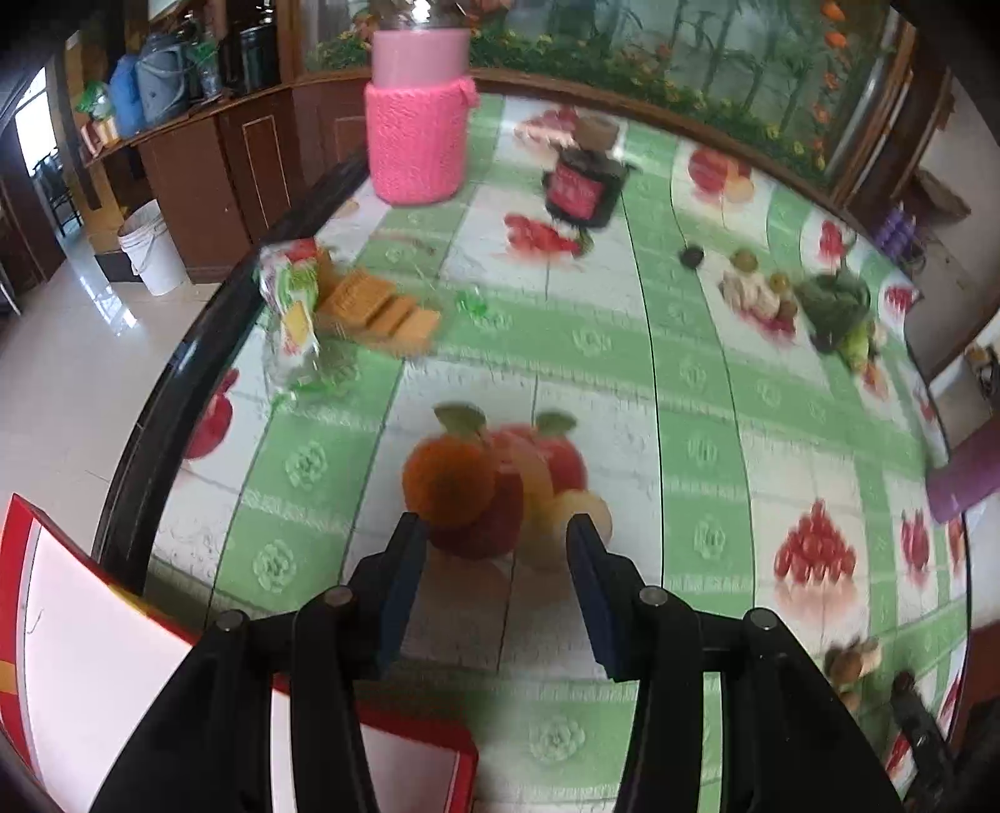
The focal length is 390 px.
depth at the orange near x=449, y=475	16.4 cm
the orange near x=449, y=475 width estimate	3.9 cm
